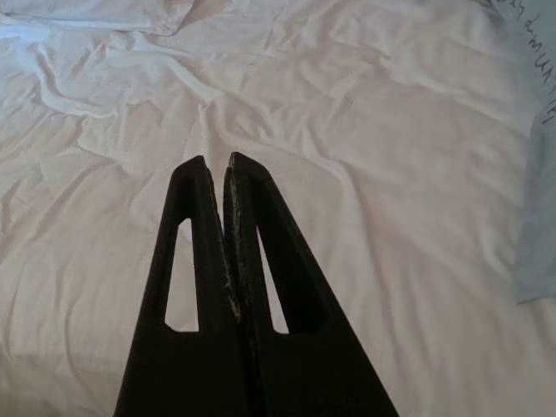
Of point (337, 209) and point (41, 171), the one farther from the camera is point (41, 171).
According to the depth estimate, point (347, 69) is eight hundred five millimetres from the camera.
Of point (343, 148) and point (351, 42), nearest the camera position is point (343, 148).
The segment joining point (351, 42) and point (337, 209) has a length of three hundred fifty-eight millimetres.
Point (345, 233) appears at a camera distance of five hundred ninety millimetres.
